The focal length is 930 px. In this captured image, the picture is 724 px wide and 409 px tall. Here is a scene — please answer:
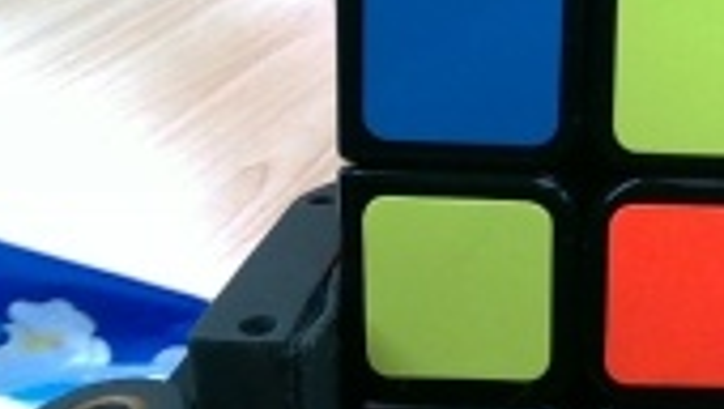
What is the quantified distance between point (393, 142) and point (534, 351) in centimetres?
2.2

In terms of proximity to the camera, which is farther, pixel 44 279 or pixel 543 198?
pixel 44 279

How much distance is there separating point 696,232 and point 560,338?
0.050 ft

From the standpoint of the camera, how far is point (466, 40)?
79 millimetres

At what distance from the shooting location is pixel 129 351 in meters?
0.22

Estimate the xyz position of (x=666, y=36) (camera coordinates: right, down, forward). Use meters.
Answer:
(0.025, -0.014, 0.074)

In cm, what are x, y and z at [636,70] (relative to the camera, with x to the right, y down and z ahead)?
(2.3, -1.1, 7.6)

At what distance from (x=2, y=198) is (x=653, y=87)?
283 mm

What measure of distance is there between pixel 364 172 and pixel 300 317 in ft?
0.05

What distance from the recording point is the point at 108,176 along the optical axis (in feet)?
1.04

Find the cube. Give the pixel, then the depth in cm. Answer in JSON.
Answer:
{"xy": [700, 274], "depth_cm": 7.5}

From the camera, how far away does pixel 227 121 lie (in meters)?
0.33

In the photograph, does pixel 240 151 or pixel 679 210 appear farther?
pixel 240 151

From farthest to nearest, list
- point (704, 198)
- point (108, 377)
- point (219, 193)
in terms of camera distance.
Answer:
point (219, 193)
point (108, 377)
point (704, 198)

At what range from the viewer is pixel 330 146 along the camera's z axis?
0.30 metres

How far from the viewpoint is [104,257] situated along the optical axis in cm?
28.6

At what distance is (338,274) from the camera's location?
8.8cm

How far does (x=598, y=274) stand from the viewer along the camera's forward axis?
78 mm
